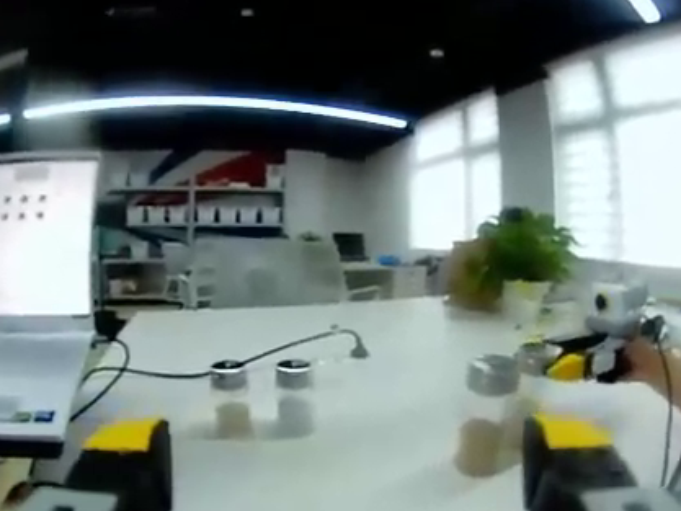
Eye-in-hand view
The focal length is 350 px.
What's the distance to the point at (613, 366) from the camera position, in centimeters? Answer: About 29.4 cm.
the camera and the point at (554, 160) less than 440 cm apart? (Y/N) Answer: Y.
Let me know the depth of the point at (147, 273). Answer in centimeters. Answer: About 460.2 cm.
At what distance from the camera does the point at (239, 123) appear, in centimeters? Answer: About 501.0 cm.
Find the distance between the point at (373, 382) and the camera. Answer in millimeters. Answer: About 557 mm.
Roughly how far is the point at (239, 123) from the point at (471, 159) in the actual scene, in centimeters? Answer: About 357.1 cm.
